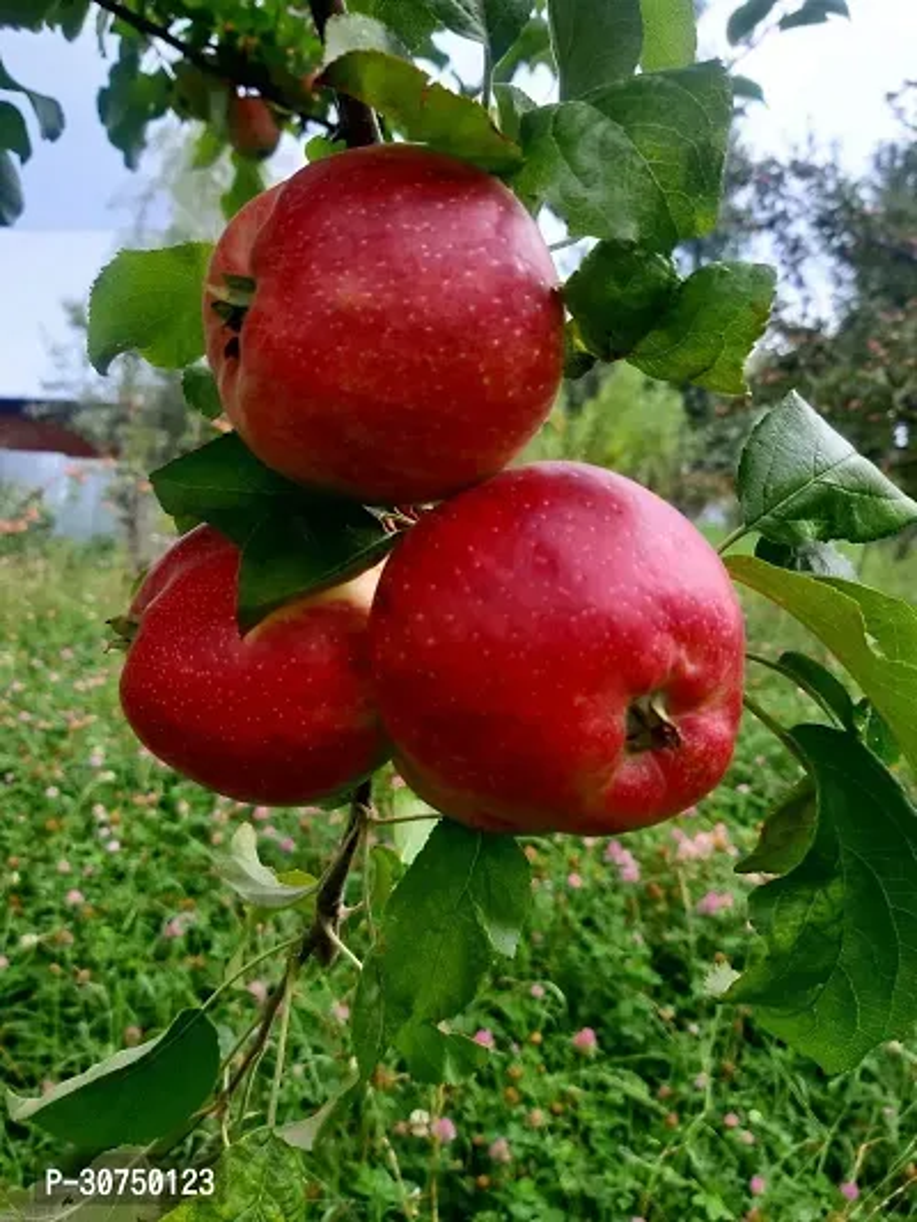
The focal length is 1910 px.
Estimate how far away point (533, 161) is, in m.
0.366
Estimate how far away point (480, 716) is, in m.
0.363
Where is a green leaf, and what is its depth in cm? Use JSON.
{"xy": [439, 936], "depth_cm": 41.6}
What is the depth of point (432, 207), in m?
0.359
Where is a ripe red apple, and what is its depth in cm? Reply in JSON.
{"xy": [558, 656], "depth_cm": 36.1}
